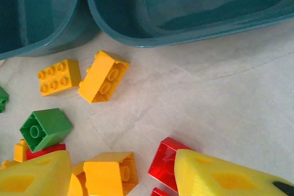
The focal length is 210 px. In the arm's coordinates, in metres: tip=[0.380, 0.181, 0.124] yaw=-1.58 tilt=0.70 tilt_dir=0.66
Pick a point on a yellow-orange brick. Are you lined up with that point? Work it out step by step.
Yellow-orange brick: at (110, 174)
Going straight down, the gripper lands at: (179, 127)
Error right in the image ≈ -0.054 m
Error up in the image ≈ -0.040 m
Image right, in the arm's axes = (cos(yaw), sin(yaw)) = (cos(-1.58), sin(-1.58)) = (-0.009, -1.000)
Image up, in the arm's axes = (-sin(yaw), cos(yaw)) = (1.000, -0.009)
Move = error right · image right + error up · image up = -0.054 · (-0.009, -1.000) + (-0.040) · (1.000, -0.009) = (-0.040, 0.054) m
New position = tip + move = (0.380, 0.181) + (-0.040, 0.054) = (0.340, 0.235) m
Distance to move = √((-0.040)² + 0.054²) = 0.067 m
Lined up (within 0.02 m)? 0.067 ≥ 0.02, so no
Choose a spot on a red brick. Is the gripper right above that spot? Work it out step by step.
Red brick: at (169, 162)
Going straight down, the gripper lands at: (179, 127)
Error right in the image ≈ -0.003 m
Error up in the image ≈ -0.026 m
Image right, in the arm's axes = (cos(yaw), sin(yaw)) = (cos(-1.58), sin(-1.58)) = (-0.009, -1.000)
Image up, in the arm's axes = (-sin(yaw), cos(yaw)) = (1.000, -0.009)
Move = error right · image right + error up · image up = -0.003 · (-0.009, -1.000) + (-0.026) · (1.000, -0.009) = (-0.026, 0.003) m
New position = tip + move = (0.380, 0.181) + (-0.026, 0.003) = (0.354, 0.184) m
Distance to move = √((-0.026)² + 0.003²) = 0.026 m
Lined up (within 0.02 m)? 0.026 ≥ 0.02, so no
